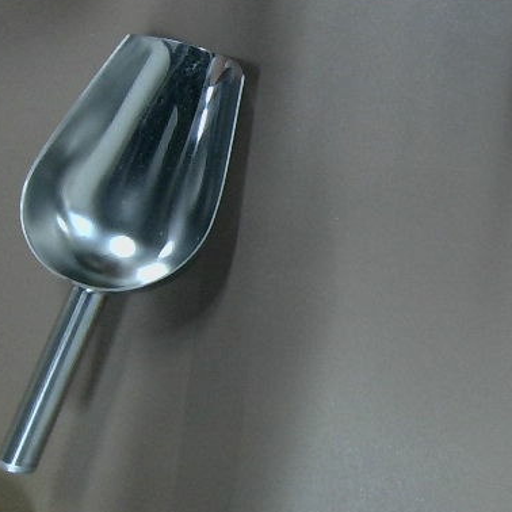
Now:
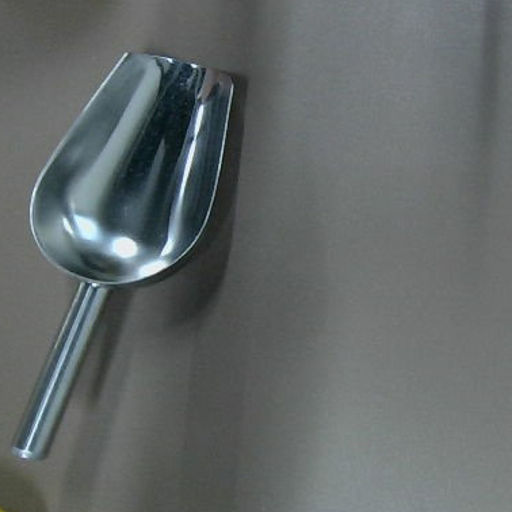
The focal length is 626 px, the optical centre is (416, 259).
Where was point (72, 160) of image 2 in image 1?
[68, 149]
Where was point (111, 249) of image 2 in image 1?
[108, 248]
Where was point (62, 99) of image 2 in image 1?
[57, 79]
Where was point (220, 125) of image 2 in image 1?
[229, 116]
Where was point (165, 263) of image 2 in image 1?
[167, 267]
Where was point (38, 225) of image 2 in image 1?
[29, 221]
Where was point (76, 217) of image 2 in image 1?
[70, 212]
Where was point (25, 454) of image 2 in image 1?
[12, 468]
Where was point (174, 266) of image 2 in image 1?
[177, 271]
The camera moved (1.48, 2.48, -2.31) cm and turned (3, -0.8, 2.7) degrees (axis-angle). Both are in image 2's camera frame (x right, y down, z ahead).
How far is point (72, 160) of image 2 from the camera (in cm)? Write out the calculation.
Same point in image 1: (68, 149)
Lens distortion: small
Without the rotation = (68, 149) rotated by (-3, 0.8, -2.7) degrees = (78, 199)
Shift in y = 199 - 160 = 39 px
Pixels from centre = 199 - 259 = -60 px
Depth = (focal length * move down - pixels from centre * move ahead) / shift = (626 * 2.48 - (-60) * (-2.31)) / 39 = (1552.48 - 138.6) / 39 = 1413.88 / 39 = 36.3 cm
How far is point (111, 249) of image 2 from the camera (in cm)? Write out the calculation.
Same point in image 1: (108, 248)
Lens distortion: small
Without the rotation = (108, 248) rotated by (-3, 0.8, -2.7) degrees = (119, 295)
Shift in y = 295 - 249 = 46 px
Pixels from centre = 295 - 259 = 36 px
Depth = (focal length * move down - pixels from centre * move ahead) / shift = (626 * 2.48 - 36 * (-2.31)) / 46 = (1552.48 - (-83.16)) / 46 = 1635.64 / 46 = 35.6 cm
